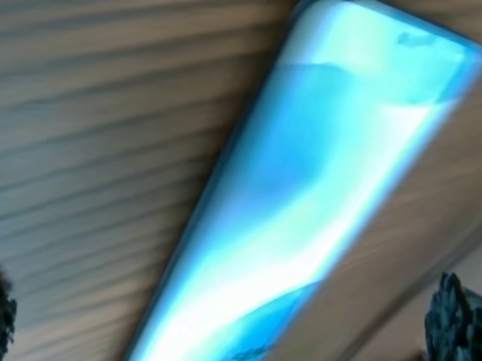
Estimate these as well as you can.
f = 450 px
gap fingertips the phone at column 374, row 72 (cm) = 6.6
